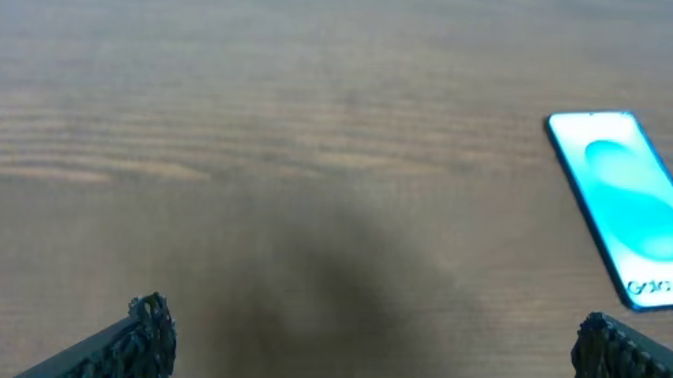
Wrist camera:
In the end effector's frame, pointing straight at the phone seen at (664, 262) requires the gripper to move down.
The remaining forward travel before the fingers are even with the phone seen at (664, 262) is 15.3 cm.
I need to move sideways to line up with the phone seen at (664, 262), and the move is 18.0 cm right.
